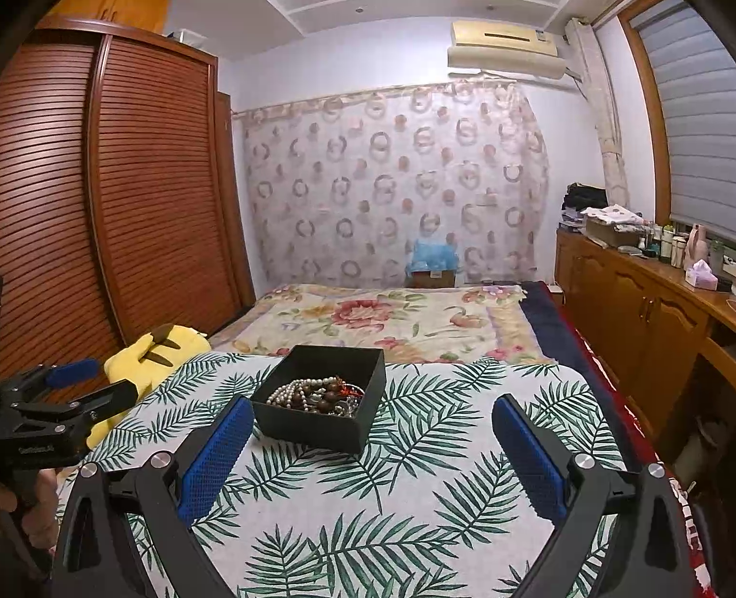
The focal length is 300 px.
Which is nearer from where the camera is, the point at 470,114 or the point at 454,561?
the point at 454,561

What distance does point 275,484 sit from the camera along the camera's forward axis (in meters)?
0.246

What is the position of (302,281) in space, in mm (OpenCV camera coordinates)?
(-534, -142, 2393)

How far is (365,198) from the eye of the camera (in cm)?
208.9

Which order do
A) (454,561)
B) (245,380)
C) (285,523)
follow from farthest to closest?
(245,380), (285,523), (454,561)

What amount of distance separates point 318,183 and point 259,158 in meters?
0.569

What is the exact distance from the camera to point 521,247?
6.419 ft

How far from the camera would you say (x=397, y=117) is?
1.836m

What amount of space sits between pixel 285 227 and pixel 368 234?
67.5 cm

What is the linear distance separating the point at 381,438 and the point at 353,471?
54 mm

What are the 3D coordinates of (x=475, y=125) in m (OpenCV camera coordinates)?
(0.751, -1.243, 1.745)

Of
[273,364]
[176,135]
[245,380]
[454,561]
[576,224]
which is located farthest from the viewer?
[576,224]

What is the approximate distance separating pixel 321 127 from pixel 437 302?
1586 mm

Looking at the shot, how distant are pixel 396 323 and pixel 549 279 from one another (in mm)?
1544

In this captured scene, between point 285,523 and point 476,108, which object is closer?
point 285,523

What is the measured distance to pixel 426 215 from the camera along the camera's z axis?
2070 mm

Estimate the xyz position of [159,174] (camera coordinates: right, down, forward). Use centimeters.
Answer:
(-81.7, -50.0, 87.3)

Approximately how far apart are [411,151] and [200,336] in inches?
71.40

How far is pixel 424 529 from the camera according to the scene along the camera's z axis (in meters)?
0.189

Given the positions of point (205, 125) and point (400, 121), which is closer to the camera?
point (205, 125)

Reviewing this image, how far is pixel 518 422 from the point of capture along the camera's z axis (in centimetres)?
8.4

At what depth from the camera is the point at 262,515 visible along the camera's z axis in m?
0.210

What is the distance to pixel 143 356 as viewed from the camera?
626 millimetres
